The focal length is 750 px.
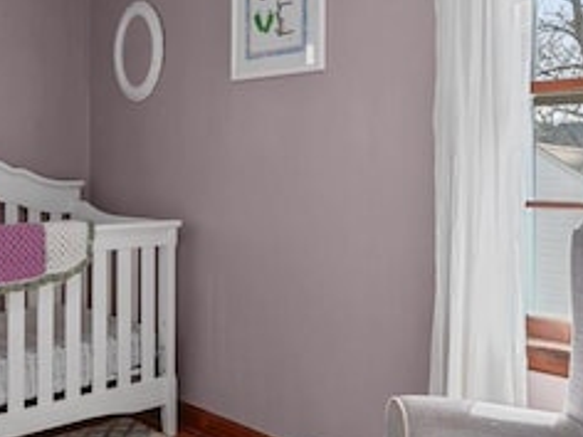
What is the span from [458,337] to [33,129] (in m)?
2.23

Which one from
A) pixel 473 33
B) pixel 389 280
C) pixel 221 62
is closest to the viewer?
pixel 473 33

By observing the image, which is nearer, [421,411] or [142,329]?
[421,411]

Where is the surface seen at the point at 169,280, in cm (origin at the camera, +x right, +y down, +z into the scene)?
(-51, 25, 308)

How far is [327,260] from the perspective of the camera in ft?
8.90

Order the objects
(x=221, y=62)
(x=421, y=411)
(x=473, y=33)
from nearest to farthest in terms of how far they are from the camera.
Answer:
(x=421, y=411), (x=473, y=33), (x=221, y=62)

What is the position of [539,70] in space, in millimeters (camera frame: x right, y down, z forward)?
(687, -430, 2260)

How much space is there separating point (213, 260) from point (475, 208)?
1.27 metres

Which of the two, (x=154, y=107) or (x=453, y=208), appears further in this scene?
(x=154, y=107)

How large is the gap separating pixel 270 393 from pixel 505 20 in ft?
5.24

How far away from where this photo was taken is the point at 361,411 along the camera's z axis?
2635 mm

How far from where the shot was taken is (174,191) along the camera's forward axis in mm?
3268

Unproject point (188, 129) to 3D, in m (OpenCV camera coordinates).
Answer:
(-0.45, -0.38, 3.18)

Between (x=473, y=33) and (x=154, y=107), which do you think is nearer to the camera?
(x=473, y=33)

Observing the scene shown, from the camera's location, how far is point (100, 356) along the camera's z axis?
2.87m

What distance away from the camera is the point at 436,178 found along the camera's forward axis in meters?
2.29

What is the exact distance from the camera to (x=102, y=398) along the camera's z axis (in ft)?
9.48

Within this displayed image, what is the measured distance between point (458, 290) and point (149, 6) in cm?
192

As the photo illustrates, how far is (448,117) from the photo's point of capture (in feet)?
7.28

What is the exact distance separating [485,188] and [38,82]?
2.25m

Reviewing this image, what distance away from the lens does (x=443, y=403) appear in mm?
1724

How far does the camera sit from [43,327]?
2.66 metres

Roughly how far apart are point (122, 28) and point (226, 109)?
0.83 meters
